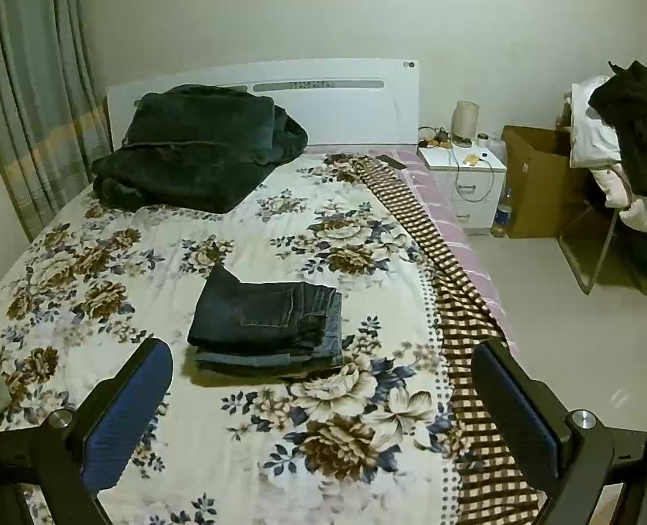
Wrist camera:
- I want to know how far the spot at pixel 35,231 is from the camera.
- 142.9 centimetres.
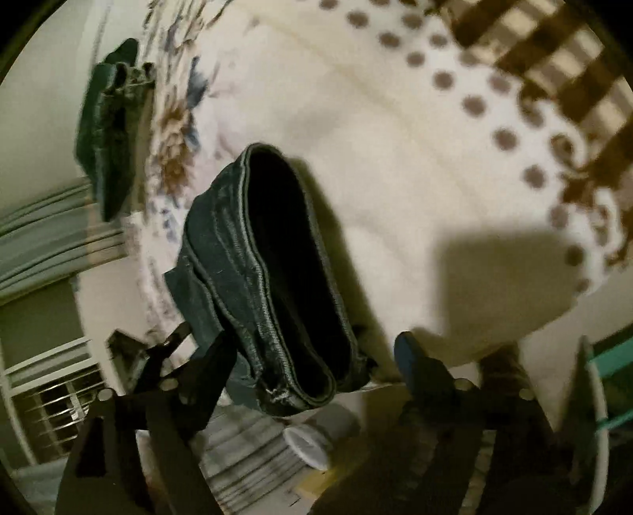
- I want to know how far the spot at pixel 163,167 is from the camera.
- 26.9 centimetres.
